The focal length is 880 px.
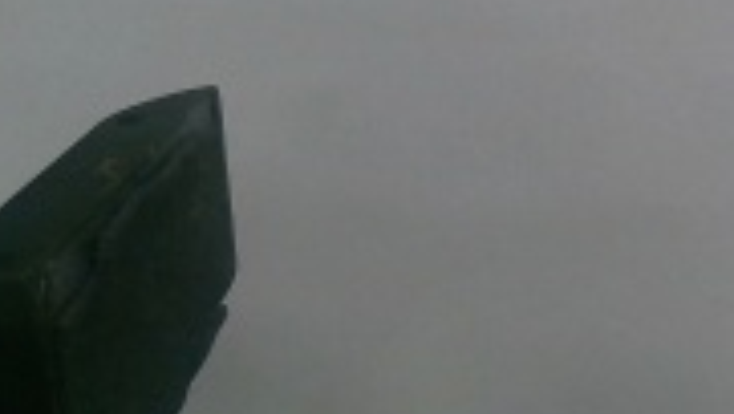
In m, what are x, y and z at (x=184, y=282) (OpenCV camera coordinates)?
(-0.018, 0.007, 0.093)

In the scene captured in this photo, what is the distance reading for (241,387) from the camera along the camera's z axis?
0.131 m

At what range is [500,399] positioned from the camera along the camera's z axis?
0.422ft

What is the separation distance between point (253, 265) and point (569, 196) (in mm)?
51

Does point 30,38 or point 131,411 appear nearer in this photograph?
point 131,411

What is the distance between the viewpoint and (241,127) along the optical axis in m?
0.149

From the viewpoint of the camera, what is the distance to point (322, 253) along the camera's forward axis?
0.456 feet

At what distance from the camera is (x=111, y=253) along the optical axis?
0.077 metres

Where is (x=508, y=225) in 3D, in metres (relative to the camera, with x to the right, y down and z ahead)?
(0.023, 0.003, 0.139)

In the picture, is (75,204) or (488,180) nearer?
(75,204)

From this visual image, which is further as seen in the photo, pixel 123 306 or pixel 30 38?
pixel 30 38

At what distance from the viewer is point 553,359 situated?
13.0 cm

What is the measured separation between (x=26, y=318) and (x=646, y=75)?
0.112 metres

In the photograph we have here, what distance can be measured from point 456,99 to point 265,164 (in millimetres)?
33

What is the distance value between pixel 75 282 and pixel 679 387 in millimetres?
90

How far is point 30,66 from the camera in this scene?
0.501 feet

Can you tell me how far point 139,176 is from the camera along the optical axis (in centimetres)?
8.3

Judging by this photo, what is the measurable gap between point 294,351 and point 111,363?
0.056 m

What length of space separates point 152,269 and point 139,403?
1.2 cm

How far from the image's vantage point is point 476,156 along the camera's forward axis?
144mm

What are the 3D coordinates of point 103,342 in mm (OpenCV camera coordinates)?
(-21, 11, 77)
